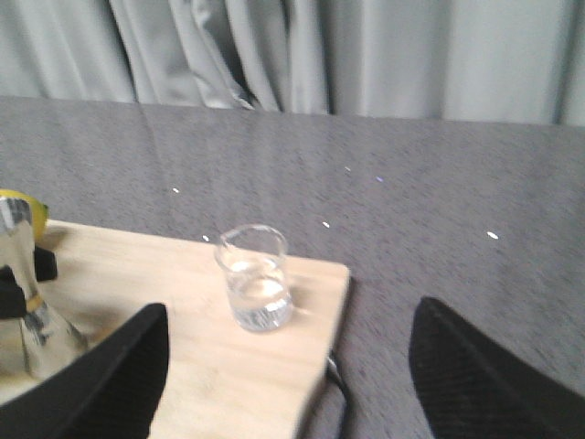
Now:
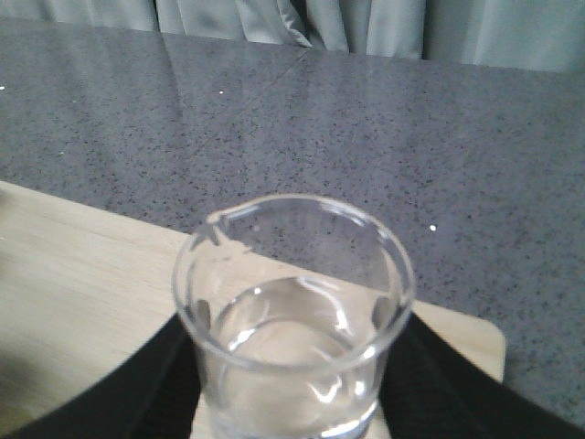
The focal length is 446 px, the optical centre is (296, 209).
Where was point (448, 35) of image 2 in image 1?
[345, 96]
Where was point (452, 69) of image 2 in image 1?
[349, 121]
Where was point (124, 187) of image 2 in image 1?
[140, 219]
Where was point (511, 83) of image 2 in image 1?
[385, 129]
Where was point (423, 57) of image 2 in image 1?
[329, 112]
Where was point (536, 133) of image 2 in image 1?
[393, 163]
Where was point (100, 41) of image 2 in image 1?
[93, 114]
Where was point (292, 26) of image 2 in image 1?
[238, 97]
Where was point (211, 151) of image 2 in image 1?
[192, 191]
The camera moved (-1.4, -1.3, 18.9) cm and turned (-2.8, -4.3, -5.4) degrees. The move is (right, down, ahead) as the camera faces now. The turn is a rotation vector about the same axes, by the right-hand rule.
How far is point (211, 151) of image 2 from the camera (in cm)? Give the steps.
In image 1: (192, 191)
Lens distortion: small
With the camera's turn undone = (192, 191) rotated by (2.8, 4.3, 5.4) degrees = (230, 161)
Shift in x = 230 - 211 = 19 px
Pixels from centre = 230 - 296 = -66 px
Depth = (focal length · move right - pixels from centre · move ahead) / shift = (446 · (-1.4) - (-66) · 18.9) / 19 = (-624.4 - (-1247.4)) / 19 = 623 / 19 = 32.8 cm
